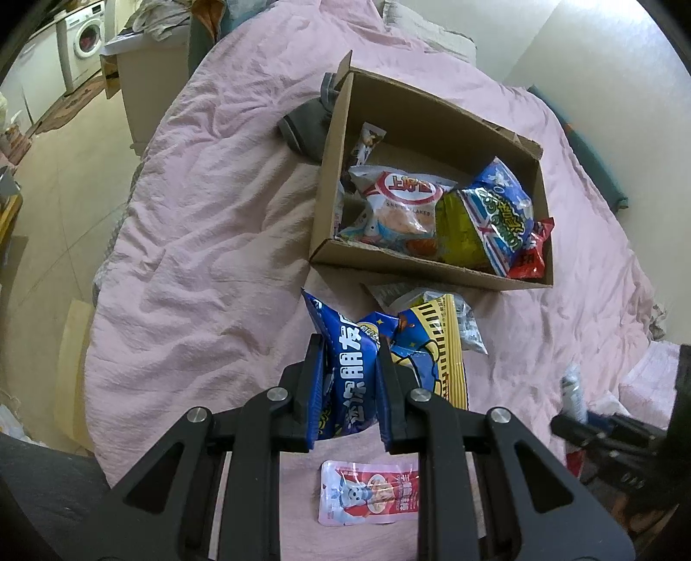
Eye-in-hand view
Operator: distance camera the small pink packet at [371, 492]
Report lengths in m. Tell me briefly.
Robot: About 0.165 metres from the camera.
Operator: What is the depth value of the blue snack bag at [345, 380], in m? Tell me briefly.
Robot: Estimated at 0.099 metres.
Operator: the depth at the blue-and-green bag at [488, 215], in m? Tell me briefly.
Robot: Estimated at 0.239 metres.
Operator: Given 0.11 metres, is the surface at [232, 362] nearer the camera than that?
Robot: No.
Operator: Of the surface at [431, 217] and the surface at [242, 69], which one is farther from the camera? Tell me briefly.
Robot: The surface at [242, 69] is deeper.
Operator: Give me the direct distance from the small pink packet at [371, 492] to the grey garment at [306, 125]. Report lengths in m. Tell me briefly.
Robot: I'd say 0.413 metres.
